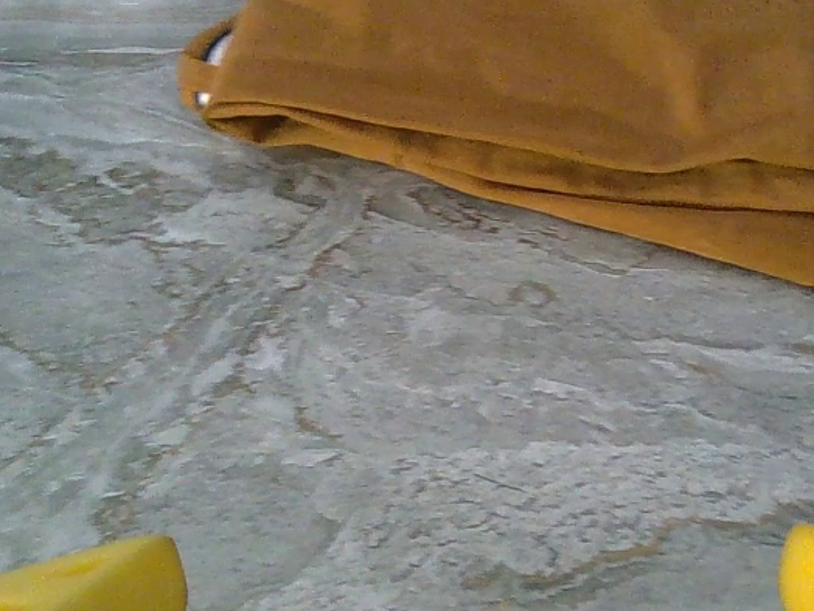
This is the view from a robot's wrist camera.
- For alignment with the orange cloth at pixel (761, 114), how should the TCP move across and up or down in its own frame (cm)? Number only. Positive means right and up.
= [9.8, 5.1]
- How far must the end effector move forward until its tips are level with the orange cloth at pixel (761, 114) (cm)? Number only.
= 14.9
